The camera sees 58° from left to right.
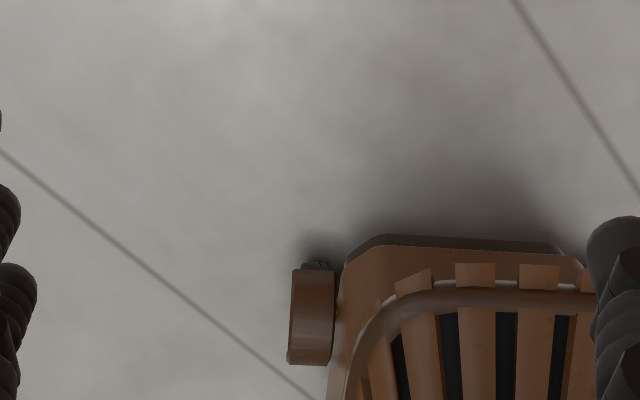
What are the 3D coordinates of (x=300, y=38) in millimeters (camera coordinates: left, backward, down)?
(23, -679, -191)

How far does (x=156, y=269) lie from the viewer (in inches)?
33.23

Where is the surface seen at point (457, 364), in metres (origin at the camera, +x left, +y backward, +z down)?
(-0.133, -0.555, 0.159)

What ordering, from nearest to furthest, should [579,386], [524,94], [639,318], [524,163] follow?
1. [639,318]
2. [579,386]
3. [524,94]
4. [524,163]

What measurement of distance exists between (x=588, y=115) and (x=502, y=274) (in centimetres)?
23.8

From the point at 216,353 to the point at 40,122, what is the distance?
0.444 m

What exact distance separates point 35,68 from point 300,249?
1.359 ft

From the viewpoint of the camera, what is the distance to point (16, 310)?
0.427 ft

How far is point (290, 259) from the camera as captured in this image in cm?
83.9

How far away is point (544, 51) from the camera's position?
2.269ft

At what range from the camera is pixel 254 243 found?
824 millimetres

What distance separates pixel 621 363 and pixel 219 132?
2.233ft

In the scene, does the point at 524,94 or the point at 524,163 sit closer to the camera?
the point at 524,94

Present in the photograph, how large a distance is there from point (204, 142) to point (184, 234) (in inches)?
5.85

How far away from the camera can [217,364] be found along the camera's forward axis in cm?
94.3

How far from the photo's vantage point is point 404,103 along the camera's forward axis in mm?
722

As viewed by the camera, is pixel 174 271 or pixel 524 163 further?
pixel 174 271

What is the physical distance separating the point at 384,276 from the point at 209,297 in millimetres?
323

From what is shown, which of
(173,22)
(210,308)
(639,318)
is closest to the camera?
(639,318)

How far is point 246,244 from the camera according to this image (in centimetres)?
82.5

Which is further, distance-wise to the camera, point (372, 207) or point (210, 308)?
point (210, 308)

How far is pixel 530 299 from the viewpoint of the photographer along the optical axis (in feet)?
1.772

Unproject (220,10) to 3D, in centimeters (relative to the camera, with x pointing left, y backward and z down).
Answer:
(11.5, -66.1, -21.9)
